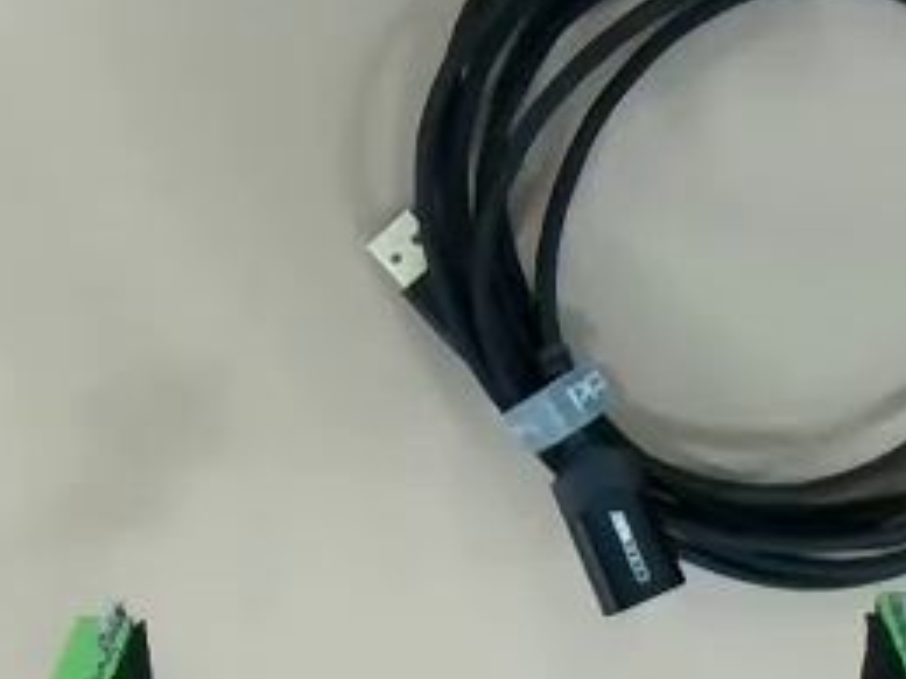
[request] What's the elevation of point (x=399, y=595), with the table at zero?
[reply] ~0 millimeters
